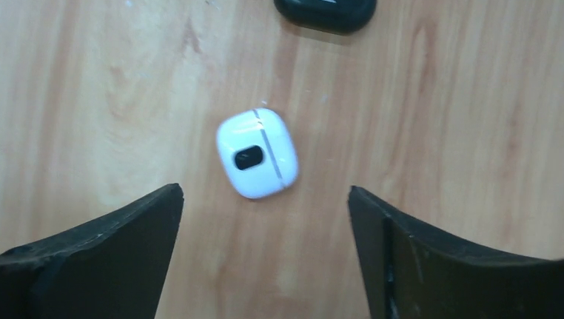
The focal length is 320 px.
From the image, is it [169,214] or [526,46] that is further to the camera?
[526,46]

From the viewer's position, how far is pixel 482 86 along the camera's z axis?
0.751 ft

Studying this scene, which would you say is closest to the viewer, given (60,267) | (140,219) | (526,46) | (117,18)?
(60,267)

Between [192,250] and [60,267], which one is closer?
[60,267]

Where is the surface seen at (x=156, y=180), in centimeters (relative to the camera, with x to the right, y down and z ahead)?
(-8.3, 1.4, 20.9)

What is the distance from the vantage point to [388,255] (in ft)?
0.326

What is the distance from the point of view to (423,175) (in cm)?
22.8

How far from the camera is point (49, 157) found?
201 mm

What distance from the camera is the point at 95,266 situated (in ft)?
0.263

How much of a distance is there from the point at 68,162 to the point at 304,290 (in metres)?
0.180

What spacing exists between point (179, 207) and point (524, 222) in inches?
9.78

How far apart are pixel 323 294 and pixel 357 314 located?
3.0 cm

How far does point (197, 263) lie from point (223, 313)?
39 mm

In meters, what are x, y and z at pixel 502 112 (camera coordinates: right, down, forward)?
(0.161, -0.035, 0.232)

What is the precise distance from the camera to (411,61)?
222 millimetres

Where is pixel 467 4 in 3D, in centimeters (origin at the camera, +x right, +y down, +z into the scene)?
(13.1, -11.0, 22.4)

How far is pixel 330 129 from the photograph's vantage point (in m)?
0.219

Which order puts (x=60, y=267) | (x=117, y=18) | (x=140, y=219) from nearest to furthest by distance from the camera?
(x=60, y=267), (x=140, y=219), (x=117, y=18)

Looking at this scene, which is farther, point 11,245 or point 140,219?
point 11,245

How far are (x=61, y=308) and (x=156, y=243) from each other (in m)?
0.051

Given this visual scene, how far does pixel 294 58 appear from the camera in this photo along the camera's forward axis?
21.4 cm

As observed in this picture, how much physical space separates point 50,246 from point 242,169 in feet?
0.385

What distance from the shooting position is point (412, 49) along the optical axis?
0.222 metres
